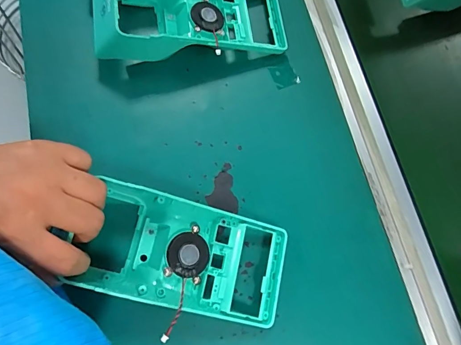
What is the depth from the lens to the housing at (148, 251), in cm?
28.4
